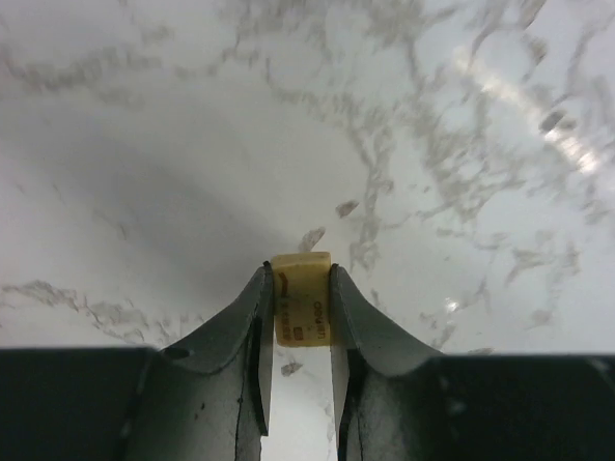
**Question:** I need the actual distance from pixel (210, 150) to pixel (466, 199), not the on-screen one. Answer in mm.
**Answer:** ~106 mm

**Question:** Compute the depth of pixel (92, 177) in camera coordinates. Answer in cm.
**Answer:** ~16.9 cm

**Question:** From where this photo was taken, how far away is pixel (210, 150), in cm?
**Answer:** ~16.4 cm

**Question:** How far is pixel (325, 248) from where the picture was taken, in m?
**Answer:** ~0.172 m

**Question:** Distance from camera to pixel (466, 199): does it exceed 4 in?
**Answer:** yes

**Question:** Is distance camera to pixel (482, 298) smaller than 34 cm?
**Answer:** yes

